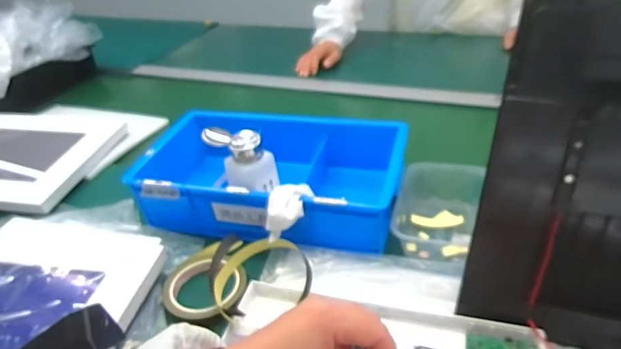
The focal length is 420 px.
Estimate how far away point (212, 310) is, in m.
0.50
